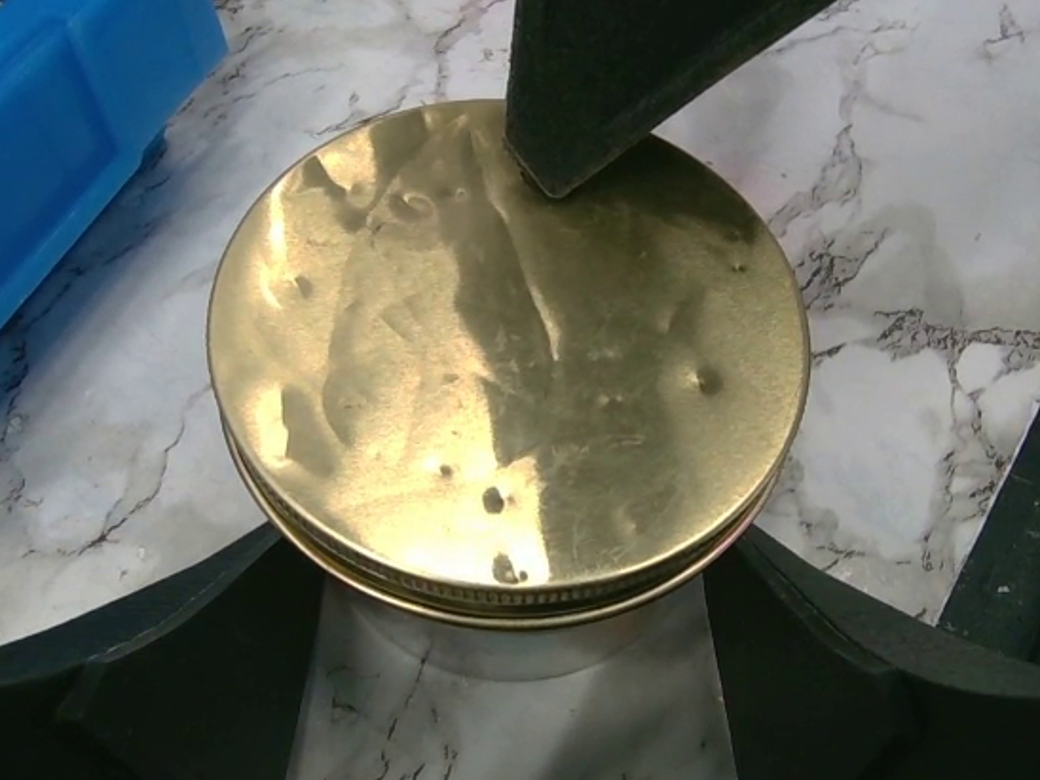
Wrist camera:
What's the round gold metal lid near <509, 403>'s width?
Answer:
Somewhere near 7.7 centimeters.
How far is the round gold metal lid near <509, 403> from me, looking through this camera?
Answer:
Maybe 9.5 centimeters.
